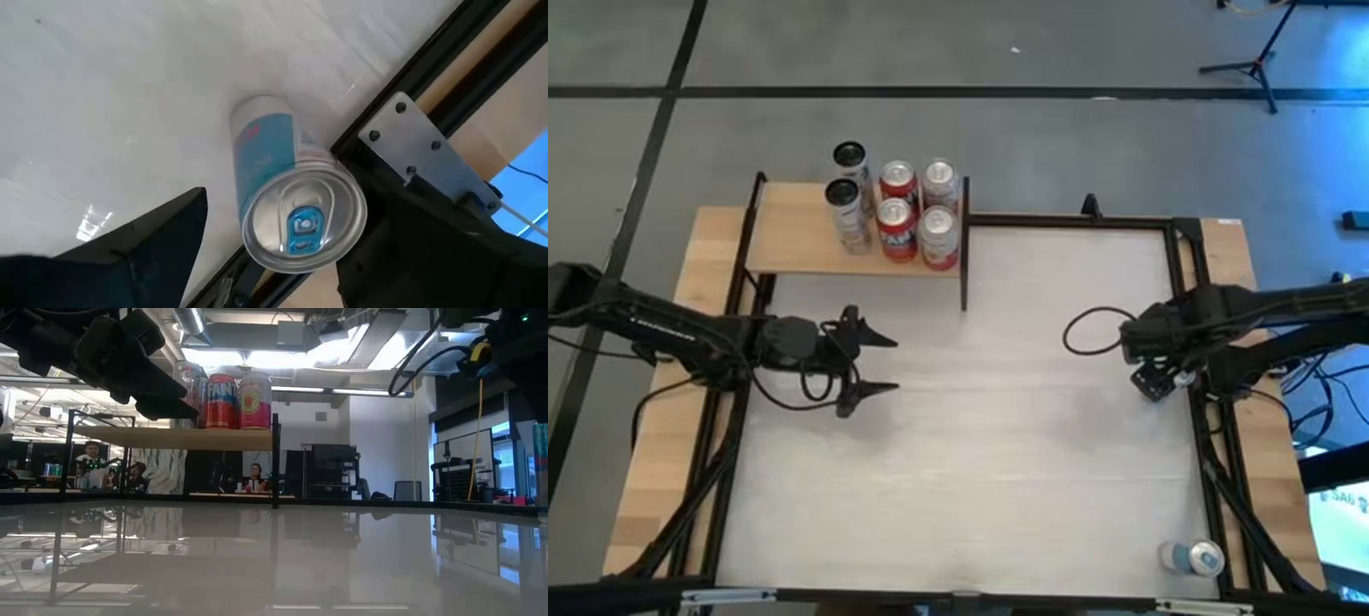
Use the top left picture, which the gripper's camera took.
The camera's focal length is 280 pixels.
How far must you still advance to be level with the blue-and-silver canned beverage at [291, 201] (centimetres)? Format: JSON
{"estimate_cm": 1.5}
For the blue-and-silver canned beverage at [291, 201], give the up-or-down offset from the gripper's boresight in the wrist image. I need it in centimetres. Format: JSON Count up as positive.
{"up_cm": -0.9}
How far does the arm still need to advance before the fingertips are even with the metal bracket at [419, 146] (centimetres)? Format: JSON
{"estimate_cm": 13.1}
